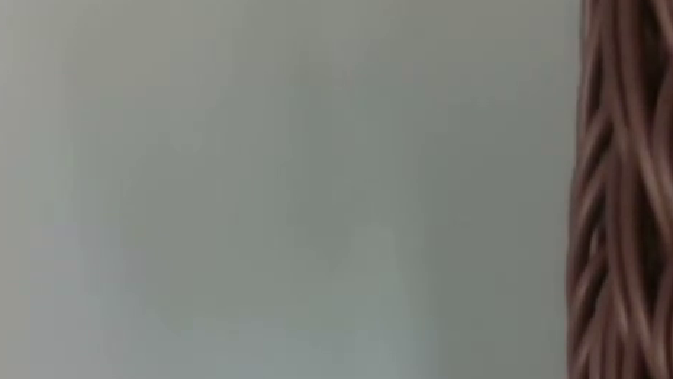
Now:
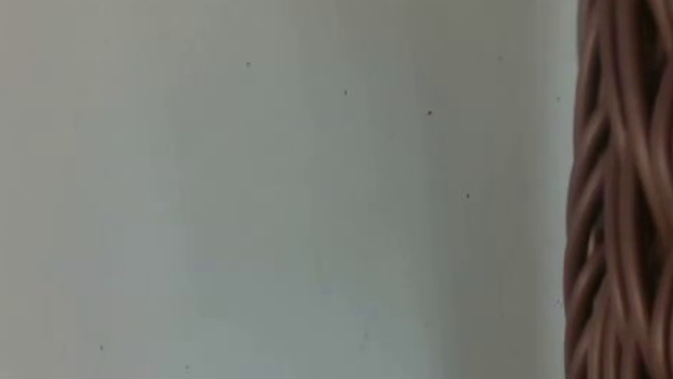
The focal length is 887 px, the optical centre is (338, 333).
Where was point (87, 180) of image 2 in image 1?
out of view
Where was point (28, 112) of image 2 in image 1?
out of view
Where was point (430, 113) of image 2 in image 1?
out of view
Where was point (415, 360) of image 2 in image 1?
out of view
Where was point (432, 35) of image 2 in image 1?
out of view
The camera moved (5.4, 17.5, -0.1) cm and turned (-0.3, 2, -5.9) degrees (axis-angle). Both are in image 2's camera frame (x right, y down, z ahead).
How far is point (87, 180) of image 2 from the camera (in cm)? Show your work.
In image 1: out of view, so can't triangulate
Depth by eye ≈ 24.6 cm
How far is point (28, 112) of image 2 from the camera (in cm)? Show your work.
In image 1: out of view, so can't triangulate
Depth by eye ≈ 23.8 cm
